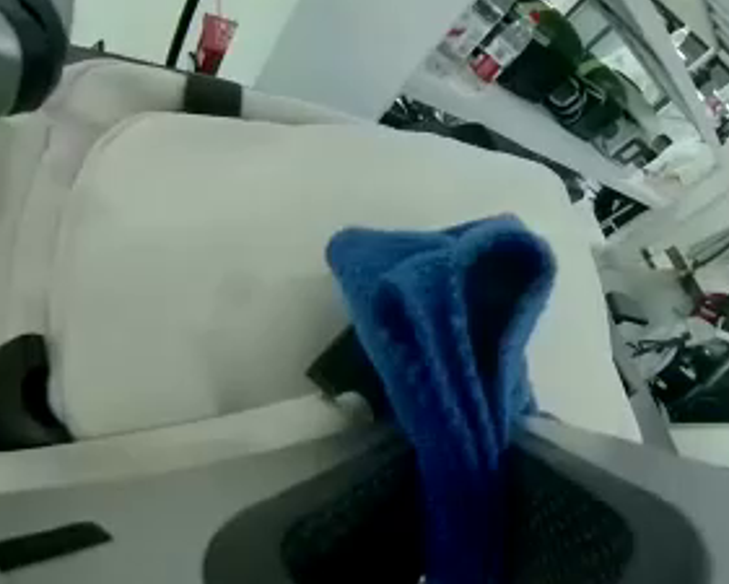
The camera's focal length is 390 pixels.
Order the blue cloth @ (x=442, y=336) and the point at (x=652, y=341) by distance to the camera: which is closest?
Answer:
The blue cloth @ (x=442, y=336)
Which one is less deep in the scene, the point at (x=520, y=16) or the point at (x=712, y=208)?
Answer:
The point at (x=520, y=16)
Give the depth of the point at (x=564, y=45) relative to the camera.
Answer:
About 33.2 inches
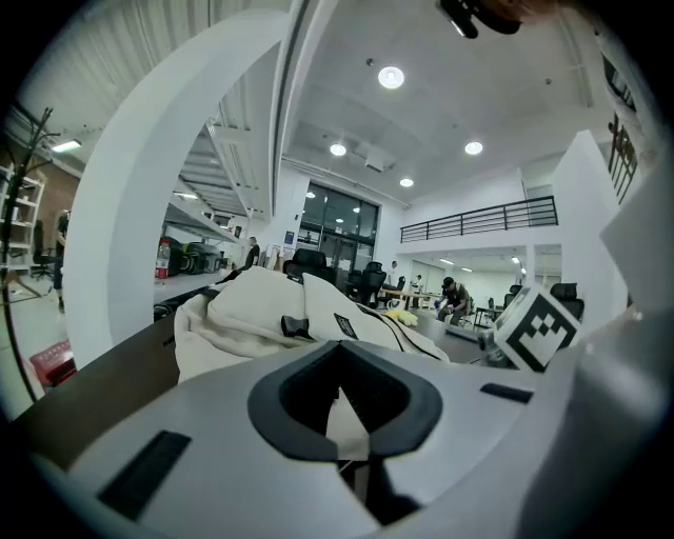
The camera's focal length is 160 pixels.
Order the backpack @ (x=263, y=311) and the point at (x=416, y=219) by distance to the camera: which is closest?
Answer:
The backpack @ (x=263, y=311)
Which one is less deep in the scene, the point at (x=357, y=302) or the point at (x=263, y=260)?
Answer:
The point at (x=357, y=302)
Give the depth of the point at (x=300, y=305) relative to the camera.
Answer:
About 9.2 inches
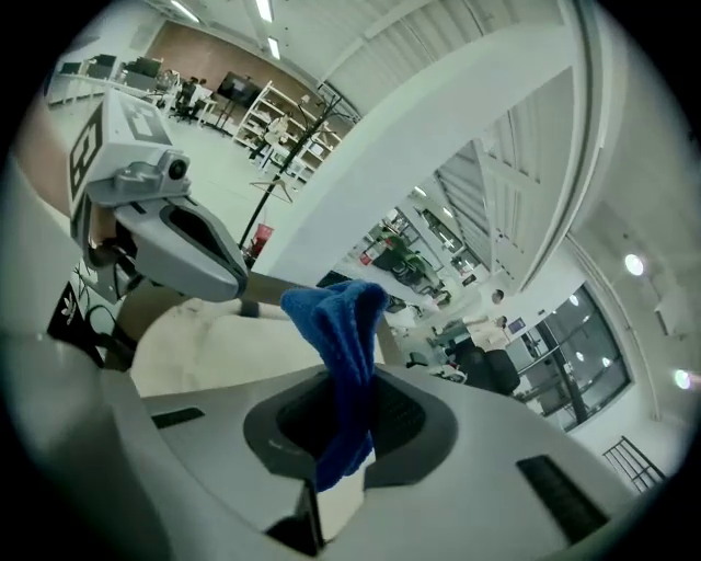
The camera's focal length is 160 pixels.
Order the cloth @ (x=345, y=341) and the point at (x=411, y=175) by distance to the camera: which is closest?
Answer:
The cloth @ (x=345, y=341)
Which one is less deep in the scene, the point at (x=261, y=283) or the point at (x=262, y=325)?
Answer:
The point at (x=262, y=325)
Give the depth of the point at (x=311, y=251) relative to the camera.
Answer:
About 22.1 inches
